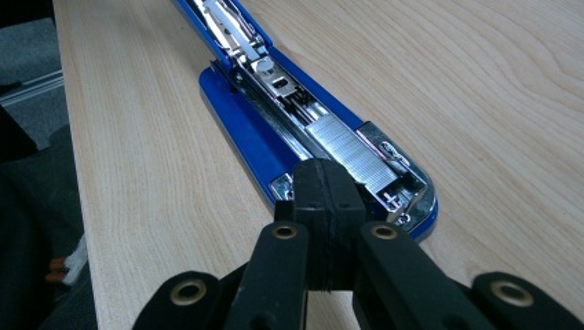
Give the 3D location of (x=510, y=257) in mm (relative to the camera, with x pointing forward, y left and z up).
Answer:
(113, -84, -36)

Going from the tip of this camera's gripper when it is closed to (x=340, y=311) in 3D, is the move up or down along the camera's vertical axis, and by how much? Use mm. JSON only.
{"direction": "down", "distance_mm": 46}

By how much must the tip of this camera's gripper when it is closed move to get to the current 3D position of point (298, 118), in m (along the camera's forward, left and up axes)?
(0.006, 0.006, 0.025)

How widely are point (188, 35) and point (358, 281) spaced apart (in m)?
0.193

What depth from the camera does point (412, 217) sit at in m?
0.099

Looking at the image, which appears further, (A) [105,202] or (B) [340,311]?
(A) [105,202]

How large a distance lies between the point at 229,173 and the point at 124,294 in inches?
2.54

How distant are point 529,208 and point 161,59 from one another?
0.211 meters

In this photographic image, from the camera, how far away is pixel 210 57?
0.188m

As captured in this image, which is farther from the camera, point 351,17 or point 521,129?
point 351,17

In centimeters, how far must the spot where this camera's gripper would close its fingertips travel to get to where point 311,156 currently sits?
1.0

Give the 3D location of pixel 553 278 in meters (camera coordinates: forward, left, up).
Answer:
(0.109, -0.096, -0.042)

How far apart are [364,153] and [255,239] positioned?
0.199ft

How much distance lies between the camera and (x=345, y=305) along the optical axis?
0.106 m

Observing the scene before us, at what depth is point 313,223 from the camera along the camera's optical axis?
0.075 meters

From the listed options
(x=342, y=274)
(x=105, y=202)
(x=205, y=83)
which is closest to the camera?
(x=342, y=274)

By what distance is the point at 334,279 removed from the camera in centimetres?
7.7

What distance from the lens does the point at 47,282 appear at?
0.188 m

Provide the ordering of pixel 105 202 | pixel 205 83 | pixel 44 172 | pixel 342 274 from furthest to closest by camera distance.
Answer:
pixel 44 172, pixel 205 83, pixel 105 202, pixel 342 274

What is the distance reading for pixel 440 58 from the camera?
0.564ft

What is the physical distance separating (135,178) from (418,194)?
126 millimetres

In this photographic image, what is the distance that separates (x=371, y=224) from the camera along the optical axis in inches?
2.80

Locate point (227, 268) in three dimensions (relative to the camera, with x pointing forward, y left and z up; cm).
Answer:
(11.9, 2.5, -4.2)

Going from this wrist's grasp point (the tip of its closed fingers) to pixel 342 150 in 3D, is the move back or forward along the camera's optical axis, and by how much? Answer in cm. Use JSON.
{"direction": "back", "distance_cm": 2.2}

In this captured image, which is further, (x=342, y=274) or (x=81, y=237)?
(x=81, y=237)

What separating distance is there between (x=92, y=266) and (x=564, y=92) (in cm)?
23.8

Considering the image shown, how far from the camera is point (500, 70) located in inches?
6.43
